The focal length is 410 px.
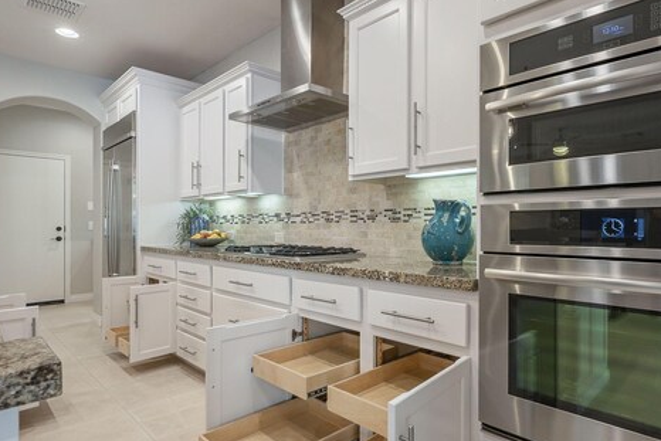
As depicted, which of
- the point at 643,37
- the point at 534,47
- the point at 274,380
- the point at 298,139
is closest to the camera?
the point at 643,37

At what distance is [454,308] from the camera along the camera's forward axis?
1.39 metres

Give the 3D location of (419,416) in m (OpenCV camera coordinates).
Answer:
(0.25, 0.54, 1.12)

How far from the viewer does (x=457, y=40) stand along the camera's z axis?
1.77m

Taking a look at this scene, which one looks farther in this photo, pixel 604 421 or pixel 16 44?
pixel 16 44

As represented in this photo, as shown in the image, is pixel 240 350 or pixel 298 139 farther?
pixel 298 139

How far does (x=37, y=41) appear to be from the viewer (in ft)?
13.4

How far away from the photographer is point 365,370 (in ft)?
5.69

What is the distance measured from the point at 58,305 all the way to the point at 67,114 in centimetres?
271

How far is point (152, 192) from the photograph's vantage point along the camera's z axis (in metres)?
4.06

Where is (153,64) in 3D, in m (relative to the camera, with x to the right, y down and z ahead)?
(-1.81, -1.62, 4.53)

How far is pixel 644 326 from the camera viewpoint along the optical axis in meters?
0.99

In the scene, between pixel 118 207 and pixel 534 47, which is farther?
pixel 118 207

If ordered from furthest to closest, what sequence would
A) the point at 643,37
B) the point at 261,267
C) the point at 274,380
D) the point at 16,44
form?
the point at 16,44 > the point at 261,267 > the point at 274,380 > the point at 643,37

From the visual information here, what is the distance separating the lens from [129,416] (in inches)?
99.8

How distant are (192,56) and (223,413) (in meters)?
3.58

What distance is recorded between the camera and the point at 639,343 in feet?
3.27

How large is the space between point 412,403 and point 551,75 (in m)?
1.02

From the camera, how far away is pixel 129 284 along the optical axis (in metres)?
3.78

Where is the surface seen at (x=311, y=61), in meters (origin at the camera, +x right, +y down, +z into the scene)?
(-0.11, -1.02, 2.69)

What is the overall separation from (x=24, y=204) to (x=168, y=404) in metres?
4.80

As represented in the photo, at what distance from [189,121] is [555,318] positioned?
365 cm

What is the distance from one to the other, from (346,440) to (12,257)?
599 centimetres
